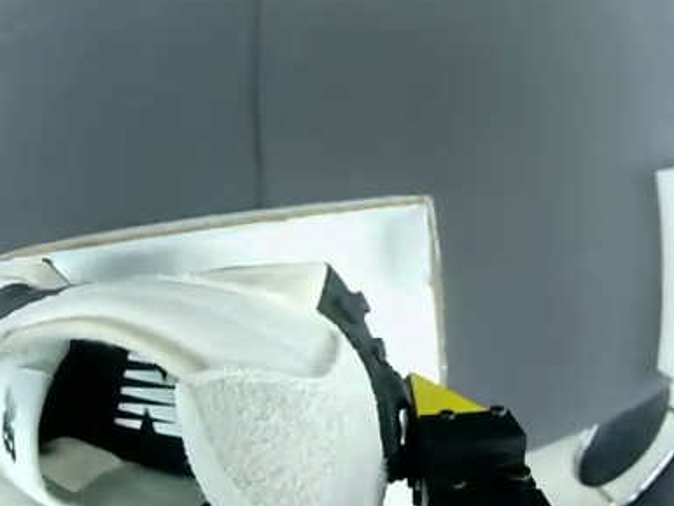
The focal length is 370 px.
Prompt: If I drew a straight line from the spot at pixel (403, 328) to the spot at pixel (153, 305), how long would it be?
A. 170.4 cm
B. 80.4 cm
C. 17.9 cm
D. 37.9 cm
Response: C. 17.9 cm

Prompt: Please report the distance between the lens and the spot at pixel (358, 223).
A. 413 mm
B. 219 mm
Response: B. 219 mm

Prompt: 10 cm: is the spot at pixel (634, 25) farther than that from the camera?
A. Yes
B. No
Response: A. Yes

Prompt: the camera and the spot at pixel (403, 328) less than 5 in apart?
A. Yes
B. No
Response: B. No

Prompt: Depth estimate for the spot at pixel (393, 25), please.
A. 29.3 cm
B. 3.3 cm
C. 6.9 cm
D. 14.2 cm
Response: A. 29.3 cm

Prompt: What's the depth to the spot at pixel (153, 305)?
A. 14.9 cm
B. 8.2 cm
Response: B. 8.2 cm

